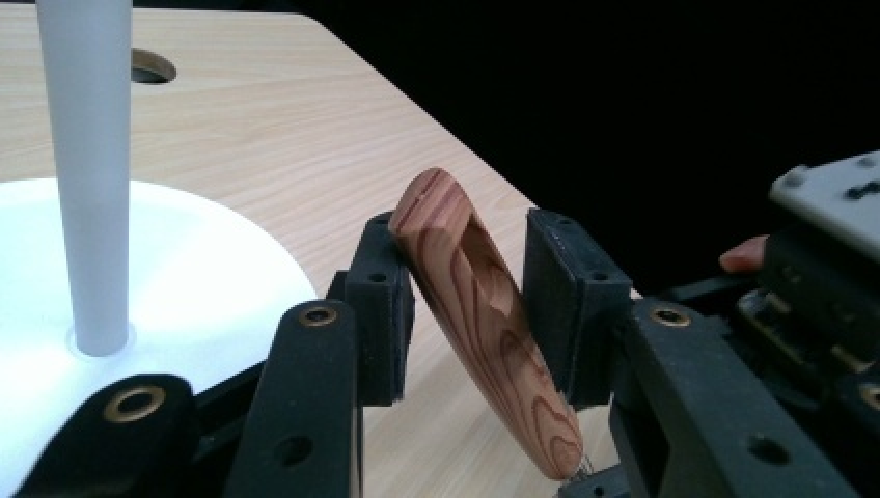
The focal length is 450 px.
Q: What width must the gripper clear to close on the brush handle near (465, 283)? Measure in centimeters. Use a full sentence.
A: In reality, the brush handle near (465, 283) is 1.9cm wide.
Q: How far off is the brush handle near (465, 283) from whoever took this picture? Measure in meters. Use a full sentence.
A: The brush handle near (465, 283) has a depth from the camera of 0.095m.
